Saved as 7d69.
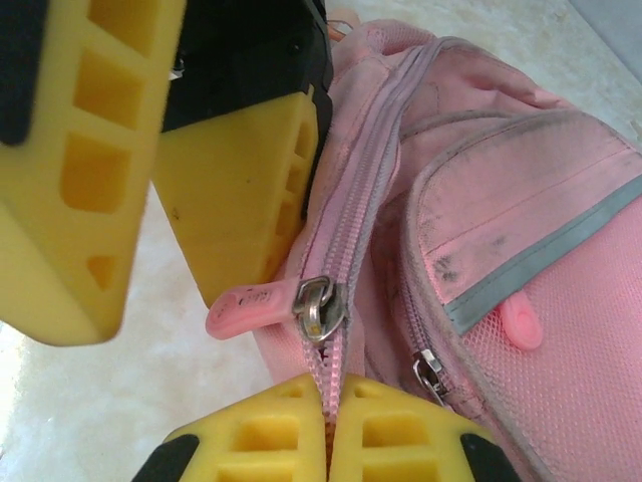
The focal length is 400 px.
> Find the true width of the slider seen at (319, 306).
11 mm
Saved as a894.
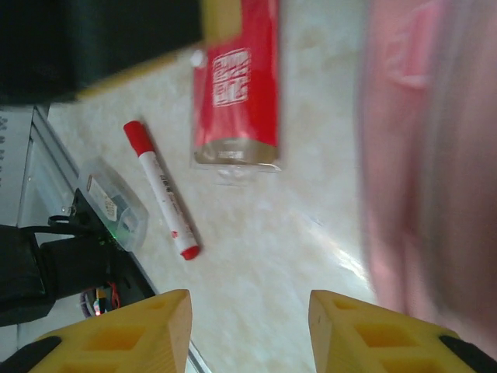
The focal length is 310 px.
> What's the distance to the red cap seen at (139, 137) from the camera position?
287 mm
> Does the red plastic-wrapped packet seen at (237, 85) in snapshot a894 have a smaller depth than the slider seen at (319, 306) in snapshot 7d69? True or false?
false
